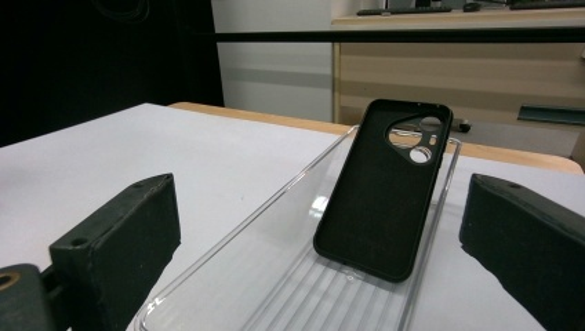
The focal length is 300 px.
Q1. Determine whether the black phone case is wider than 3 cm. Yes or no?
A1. Yes

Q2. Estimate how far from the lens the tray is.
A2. 20.9 cm

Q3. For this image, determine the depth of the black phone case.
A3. 23.7 cm

